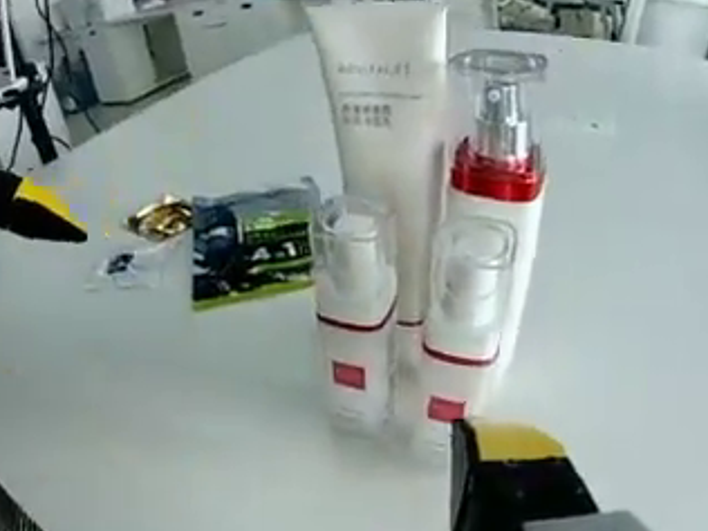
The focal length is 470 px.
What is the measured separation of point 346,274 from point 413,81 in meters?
0.08

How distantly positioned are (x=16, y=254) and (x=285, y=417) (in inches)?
13.43

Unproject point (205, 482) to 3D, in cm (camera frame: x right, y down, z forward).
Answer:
(-6.6, 10.9, 20.7)

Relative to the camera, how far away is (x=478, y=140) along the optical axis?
17.4 centimetres

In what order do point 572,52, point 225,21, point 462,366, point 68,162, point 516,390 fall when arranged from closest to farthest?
point 462,366
point 516,390
point 68,162
point 572,52
point 225,21

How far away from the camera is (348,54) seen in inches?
7.12

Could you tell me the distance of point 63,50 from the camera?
10.097ft

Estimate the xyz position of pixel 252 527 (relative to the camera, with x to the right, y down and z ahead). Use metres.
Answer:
(-0.038, 0.120, 0.189)

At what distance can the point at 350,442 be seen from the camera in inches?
8.96

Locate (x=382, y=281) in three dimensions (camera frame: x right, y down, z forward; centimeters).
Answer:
(1.1, 0.6, 17.6)

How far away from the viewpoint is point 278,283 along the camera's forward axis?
1.084 feet

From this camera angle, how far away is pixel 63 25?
3.02 meters

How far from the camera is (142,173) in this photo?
50.4cm

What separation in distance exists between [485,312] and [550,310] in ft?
0.53

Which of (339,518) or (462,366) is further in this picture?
(339,518)

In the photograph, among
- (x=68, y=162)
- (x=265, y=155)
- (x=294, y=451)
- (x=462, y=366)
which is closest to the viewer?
(x=462, y=366)

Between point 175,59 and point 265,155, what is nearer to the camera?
point 265,155

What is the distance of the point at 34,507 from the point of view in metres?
0.18

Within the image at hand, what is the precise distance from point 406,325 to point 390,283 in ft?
0.25

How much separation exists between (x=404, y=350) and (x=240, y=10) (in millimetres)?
2788

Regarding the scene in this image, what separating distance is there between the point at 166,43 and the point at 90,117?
0.87 m

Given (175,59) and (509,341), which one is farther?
(175,59)

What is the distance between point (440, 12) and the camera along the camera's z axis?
0.526 feet
